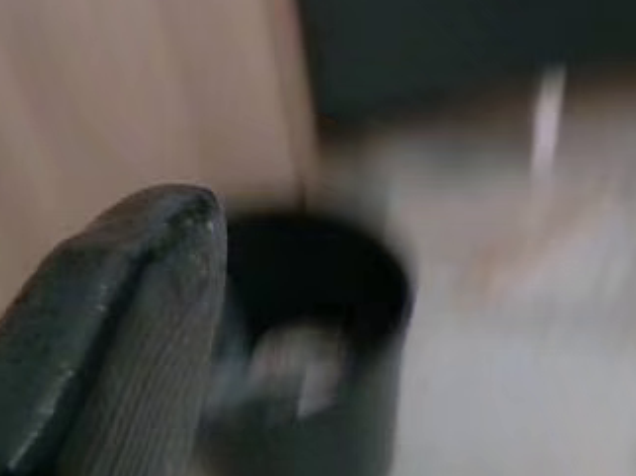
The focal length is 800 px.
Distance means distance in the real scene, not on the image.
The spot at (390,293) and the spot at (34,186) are sixteen inches apart.
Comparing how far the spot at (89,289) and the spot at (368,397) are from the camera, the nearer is the spot at (89,289).
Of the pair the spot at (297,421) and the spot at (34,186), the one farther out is the spot at (34,186).
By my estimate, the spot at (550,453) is thirty-seven inches from the camera.
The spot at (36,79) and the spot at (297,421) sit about seventeen inches from each other.
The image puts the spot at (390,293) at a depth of thirty-four inches.
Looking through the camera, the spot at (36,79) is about thirty-three inches away.
